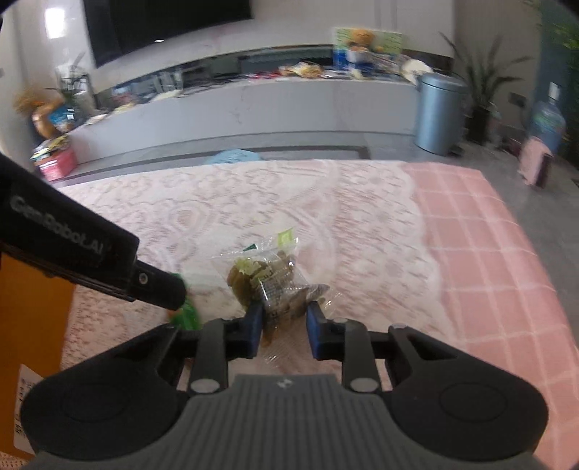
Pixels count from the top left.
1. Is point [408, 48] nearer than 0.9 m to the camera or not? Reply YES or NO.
NO
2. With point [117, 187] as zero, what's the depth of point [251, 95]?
It's 0.95 m farther away.
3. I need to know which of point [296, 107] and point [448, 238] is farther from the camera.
Farther: point [296, 107]
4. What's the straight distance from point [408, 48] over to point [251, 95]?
Close to 1.00 m.
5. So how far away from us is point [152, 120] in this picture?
About 1.44 m from the camera.
